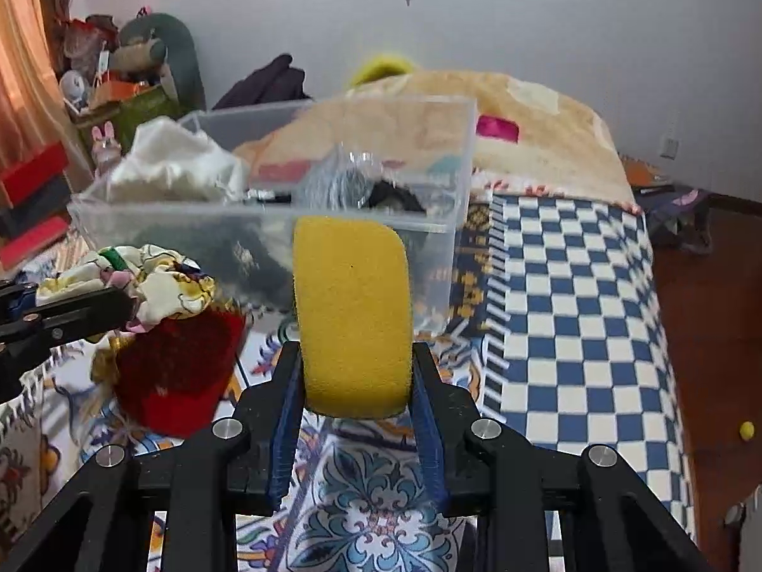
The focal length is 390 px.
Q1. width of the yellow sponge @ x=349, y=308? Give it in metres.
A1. 0.034 m

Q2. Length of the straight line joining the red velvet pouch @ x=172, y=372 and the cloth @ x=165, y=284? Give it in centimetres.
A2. 5.4 cm

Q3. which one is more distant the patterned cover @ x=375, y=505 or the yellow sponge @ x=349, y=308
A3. the patterned cover

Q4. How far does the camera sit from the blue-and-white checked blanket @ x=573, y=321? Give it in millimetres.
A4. 187 mm

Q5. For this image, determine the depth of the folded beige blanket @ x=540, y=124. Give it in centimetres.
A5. 67.9 cm

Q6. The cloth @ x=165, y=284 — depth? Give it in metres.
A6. 0.169 m

